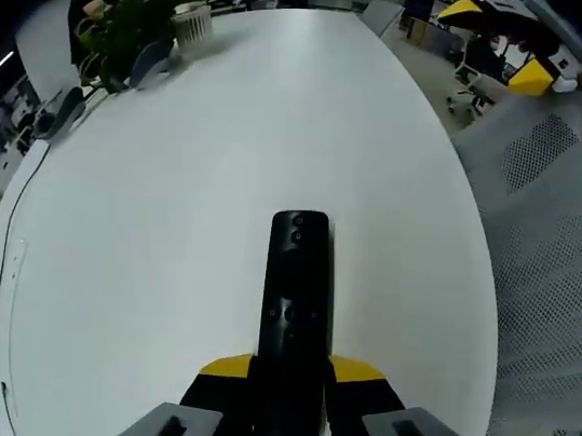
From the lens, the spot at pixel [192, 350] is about 0.12 m away.
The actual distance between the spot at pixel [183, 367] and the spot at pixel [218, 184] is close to 0.14 m.
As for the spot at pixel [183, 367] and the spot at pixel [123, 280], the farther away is the spot at pixel [123, 280].
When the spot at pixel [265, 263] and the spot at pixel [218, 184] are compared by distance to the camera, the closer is the spot at pixel [265, 263].
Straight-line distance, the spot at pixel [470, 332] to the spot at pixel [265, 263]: 0.16 m.
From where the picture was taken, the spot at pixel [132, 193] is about 0.18 m away.
